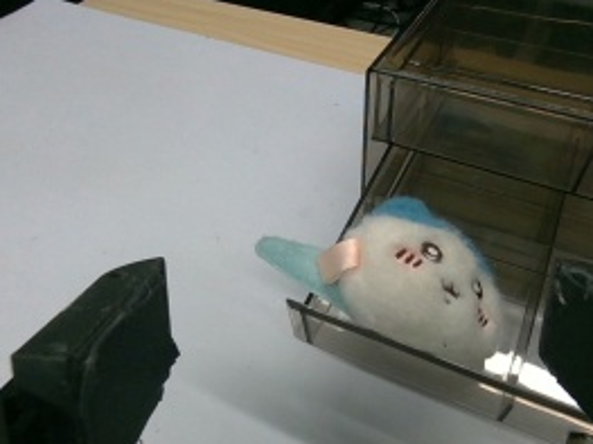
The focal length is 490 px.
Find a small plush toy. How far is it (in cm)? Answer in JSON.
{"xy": [404, 276], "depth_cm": 15.6}
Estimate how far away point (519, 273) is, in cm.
23.8
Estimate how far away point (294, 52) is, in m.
0.42
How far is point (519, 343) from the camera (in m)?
0.22
